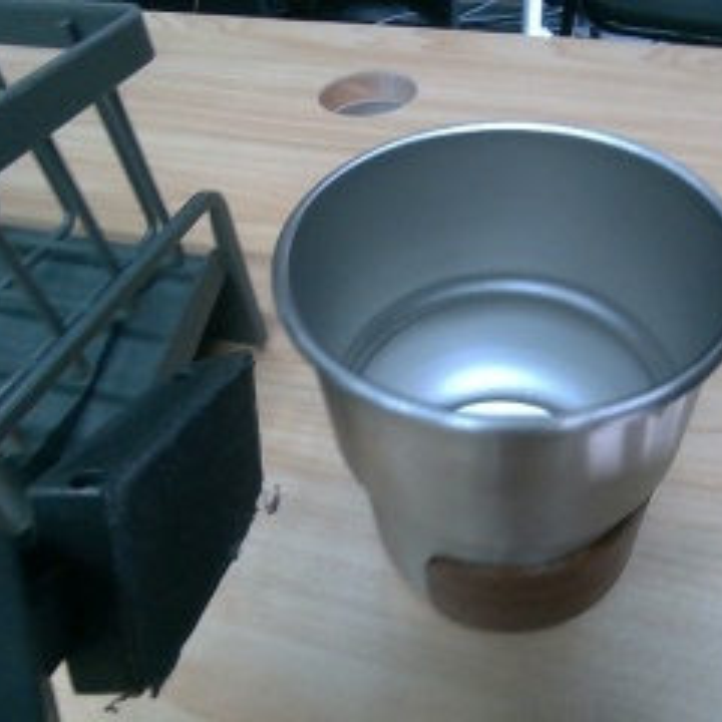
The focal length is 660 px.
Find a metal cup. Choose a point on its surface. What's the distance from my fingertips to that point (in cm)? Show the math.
Where the fingertips would meet: pixel (507, 410), depth ≈ 11.2 cm
Metal cup: pixel (512, 272), depth ≈ 15.4 cm
Ahead = object depth - fingertip depth = 15.4 - 11.2 = 4.2 cm
Right of the fingertips ≈ 0.5 cm
Down from the fingertips ≈ -3.0 cm
Straight-line distance = sqrt(ahead^2 + right^2 + down^2) = sqrt(4.2^2 + 0.5^2 + (-3.0)^2) = 5.2 cm
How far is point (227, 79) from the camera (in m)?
0.345
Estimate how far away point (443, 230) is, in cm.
14.5
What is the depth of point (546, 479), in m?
0.093
